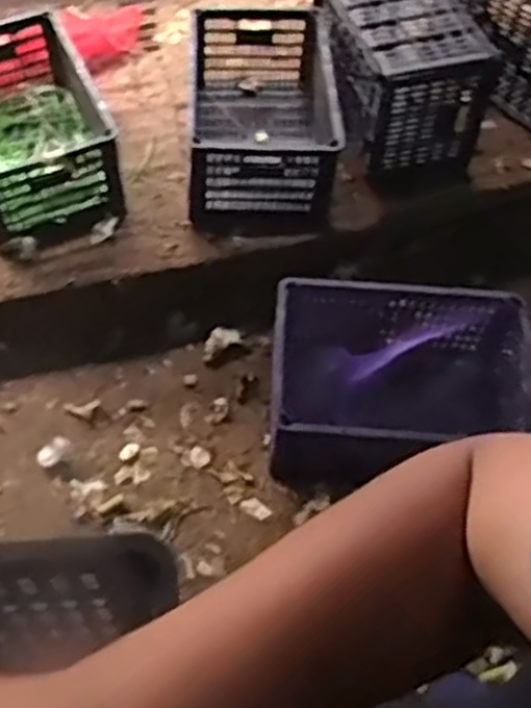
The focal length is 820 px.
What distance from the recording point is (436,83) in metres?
1.54

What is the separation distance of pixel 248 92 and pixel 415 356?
0.71 metres

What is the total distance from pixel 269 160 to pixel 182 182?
0.24 m

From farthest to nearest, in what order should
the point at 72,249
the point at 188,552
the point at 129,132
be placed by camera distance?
the point at 129,132 > the point at 72,249 > the point at 188,552

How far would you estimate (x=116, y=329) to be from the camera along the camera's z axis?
1.70 meters

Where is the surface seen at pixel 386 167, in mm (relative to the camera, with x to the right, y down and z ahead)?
(251, -388, 1701)

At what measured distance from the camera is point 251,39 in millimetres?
1749

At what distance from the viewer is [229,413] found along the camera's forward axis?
1.58 metres

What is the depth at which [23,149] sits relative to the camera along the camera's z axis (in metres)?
1.67

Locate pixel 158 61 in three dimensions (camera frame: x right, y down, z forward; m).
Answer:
(-0.254, -0.700, 1.892)

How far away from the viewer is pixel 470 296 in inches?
57.96

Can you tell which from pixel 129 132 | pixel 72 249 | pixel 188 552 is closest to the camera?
pixel 188 552

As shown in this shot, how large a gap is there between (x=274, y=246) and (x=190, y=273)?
0.591ft

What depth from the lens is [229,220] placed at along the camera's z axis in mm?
1639

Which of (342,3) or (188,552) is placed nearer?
(188,552)

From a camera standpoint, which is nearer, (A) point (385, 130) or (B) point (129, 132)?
(A) point (385, 130)

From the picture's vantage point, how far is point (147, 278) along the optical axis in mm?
1666

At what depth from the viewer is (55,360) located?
1672 mm

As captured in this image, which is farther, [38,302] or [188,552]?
[38,302]

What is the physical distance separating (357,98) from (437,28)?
0.677ft

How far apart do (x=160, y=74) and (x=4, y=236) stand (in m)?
0.58

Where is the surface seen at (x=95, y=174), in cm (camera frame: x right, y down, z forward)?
(-34.2, -36.0, 160.3)

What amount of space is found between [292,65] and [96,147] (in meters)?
0.53
